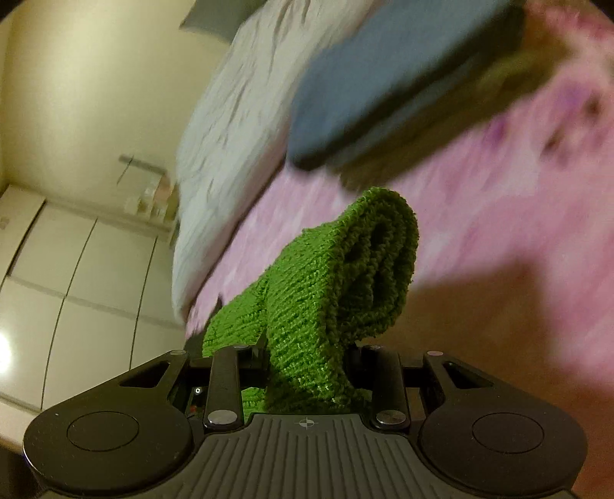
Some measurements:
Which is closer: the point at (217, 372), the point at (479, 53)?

the point at (217, 372)

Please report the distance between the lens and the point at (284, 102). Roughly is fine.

56 cm

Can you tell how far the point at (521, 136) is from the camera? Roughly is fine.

17 cm

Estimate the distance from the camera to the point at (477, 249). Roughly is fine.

20 cm

